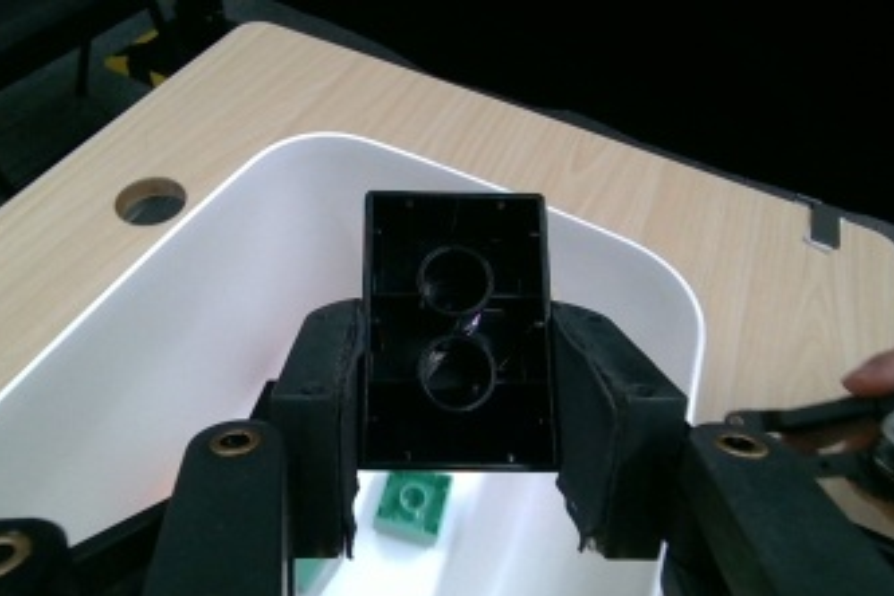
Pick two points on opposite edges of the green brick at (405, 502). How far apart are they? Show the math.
Real size ≈ 3.1 cm
Edge pixels: (382, 497), (445, 512)
Apparent size = √((445 - 382)² + (512 - 497)²) = 65 px
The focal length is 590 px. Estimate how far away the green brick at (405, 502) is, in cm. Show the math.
Distance = focal length × real size / apparent size = 590 × 3.1 / 65 = 28.1 cm
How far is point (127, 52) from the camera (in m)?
1.480
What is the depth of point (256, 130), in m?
0.467
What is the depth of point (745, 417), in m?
0.261
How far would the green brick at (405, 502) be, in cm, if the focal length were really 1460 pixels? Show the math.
Distance = focal length × real size / apparent size = 1460 × 3.1 / 65 = 69.6 cm
